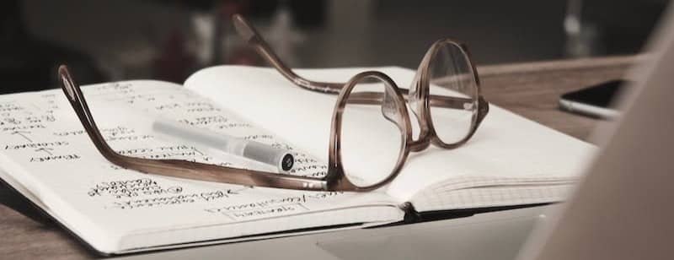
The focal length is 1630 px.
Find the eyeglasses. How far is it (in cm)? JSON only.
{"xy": [351, 113], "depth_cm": 76.0}
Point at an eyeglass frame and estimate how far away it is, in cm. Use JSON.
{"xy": [334, 146], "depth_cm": 67.0}
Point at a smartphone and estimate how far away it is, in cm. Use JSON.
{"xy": [594, 100], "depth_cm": 85.8}
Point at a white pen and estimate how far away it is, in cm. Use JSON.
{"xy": [227, 144], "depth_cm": 71.0}
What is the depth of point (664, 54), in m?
0.42
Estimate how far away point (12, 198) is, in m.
0.66
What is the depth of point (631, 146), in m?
0.43
